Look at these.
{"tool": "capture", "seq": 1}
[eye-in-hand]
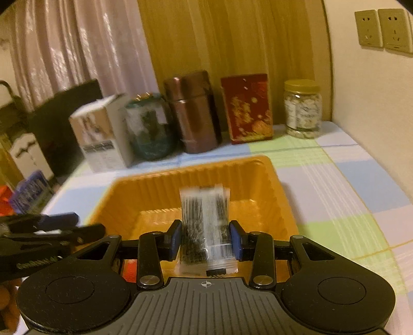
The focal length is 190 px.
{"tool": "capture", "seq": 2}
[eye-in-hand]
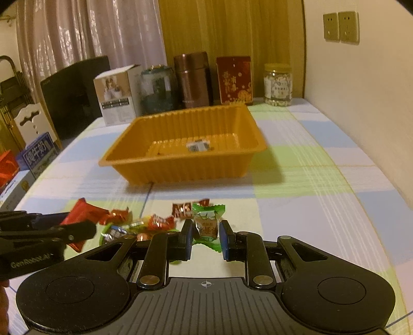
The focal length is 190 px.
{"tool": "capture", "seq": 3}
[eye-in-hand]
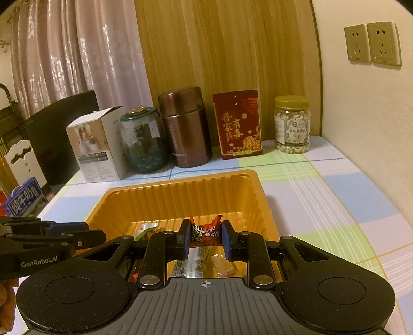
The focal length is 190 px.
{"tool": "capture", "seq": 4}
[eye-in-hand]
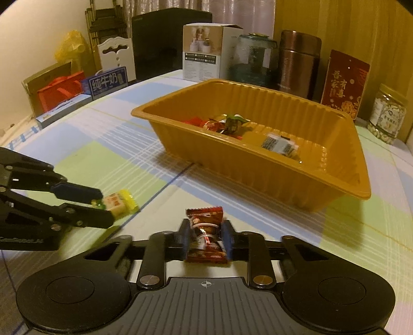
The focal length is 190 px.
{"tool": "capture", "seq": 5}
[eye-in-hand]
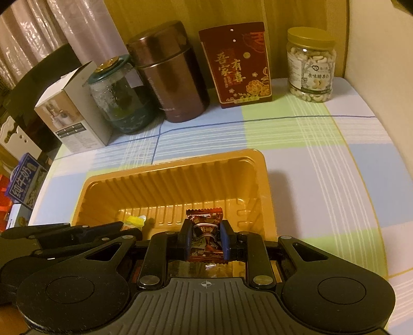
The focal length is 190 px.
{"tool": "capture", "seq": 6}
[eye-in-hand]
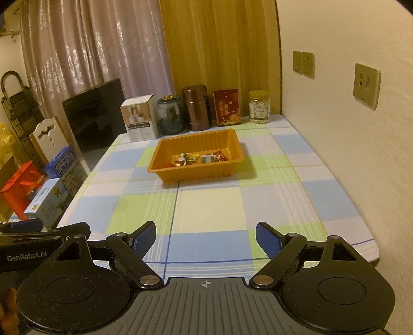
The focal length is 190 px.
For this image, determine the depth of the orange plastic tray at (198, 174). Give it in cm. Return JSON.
{"value_cm": 54.7}

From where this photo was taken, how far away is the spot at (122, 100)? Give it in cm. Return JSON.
{"value_cm": 110.9}

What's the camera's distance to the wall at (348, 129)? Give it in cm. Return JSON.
{"value_cm": 38.9}

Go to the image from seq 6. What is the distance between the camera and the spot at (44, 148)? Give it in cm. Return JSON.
{"value_cm": 111.4}

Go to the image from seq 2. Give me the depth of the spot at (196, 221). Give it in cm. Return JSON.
{"value_cm": 13.9}

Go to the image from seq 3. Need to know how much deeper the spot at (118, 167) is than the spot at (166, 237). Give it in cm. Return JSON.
{"value_cm": 38.5}

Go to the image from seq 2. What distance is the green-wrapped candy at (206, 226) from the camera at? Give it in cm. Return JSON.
{"value_cm": 13.6}

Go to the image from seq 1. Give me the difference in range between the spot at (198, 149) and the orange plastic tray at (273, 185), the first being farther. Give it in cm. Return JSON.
{"value_cm": 23.7}

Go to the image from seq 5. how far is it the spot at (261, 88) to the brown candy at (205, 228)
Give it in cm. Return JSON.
{"value_cm": 29.6}

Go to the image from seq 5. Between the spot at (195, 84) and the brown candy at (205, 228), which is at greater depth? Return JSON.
{"value": "spot at (195, 84)"}

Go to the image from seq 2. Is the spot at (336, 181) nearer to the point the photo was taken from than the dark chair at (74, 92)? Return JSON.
{"value": true}

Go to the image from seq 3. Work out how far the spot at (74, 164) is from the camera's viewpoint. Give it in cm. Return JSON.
{"value_cm": 69.5}

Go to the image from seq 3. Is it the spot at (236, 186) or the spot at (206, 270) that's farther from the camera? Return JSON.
{"value": "spot at (236, 186)"}

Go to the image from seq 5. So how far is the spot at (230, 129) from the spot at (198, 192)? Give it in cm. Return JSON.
{"value_cm": 14.2}

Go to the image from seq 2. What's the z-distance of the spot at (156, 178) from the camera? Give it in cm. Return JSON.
{"value_cm": 32.4}

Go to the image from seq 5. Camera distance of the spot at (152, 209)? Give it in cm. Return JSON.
{"value_cm": 28.4}

